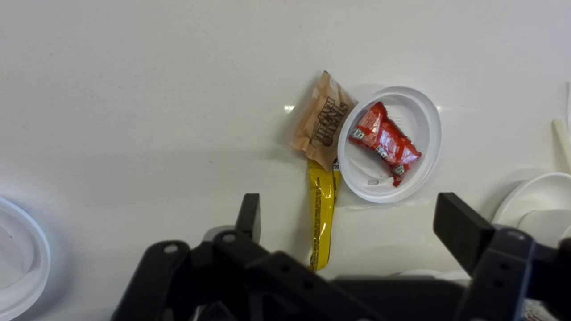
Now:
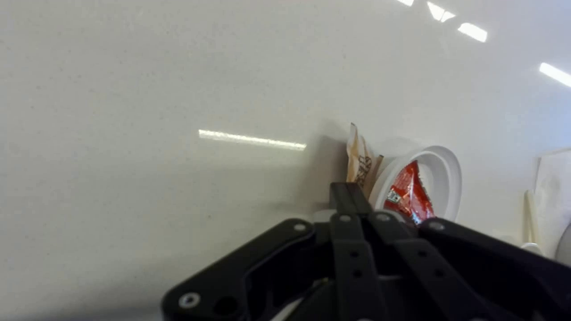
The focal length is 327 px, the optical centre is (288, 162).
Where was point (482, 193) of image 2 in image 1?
[487, 126]
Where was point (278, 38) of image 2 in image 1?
[243, 23]
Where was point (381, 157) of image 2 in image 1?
[356, 102]
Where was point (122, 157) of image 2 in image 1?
[150, 122]
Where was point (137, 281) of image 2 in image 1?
[174, 201]
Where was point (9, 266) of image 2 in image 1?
[101, 190]
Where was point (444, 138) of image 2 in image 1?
[426, 78]
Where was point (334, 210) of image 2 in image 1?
on the gripper
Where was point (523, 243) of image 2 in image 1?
[558, 174]
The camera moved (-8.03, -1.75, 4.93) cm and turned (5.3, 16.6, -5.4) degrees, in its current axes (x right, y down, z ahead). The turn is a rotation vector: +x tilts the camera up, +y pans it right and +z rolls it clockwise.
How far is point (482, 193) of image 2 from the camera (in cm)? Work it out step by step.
Same point in image 1: (487, 126)
Lens distortion: small
With the camera's turn undone = (487, 126) rotated by (-5.3, -16.6, 5.4) degrees = (374, 171)
Parallax in x = 374 − 482 = -108 px
Pixels from centre = 374 − 288 = 86 px
Depth = (focal length × move right − pixels from centre × move ahead) / parallax = (327 × (-8.03) − 86 × 4.93) / (-108) = (-2625.81 − 423.98) / (-108) = -3049.79 / (-108) = 28.2 cm
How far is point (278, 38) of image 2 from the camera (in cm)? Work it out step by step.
Same point in image 1: (243, 23)
Lens distortion: small
With the camera's turn undone = (243, 23) rotated by (-5.3, -16.6, 5.4) degrees = (156, 40)
Parallax in x = 156 − 278 = -122 px
Pixels from centre = 156 − 288 = -132 px
Depth = (focal length × move right − pixels from centre × move ahead) / parallax = (327 × (-8.03) − (-132) × 4.93) / (-122) = (-2625.81 − (-650.76)) / (-122) = -1975.05 / (-122) = 16.2 cm
